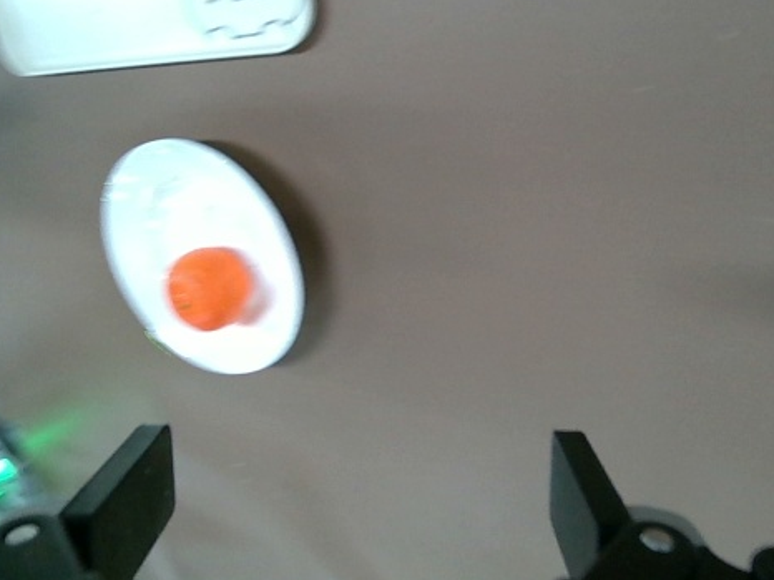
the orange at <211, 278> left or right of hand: left
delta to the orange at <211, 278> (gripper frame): 156 mm to the left, 44 mm down and 390 mm forward
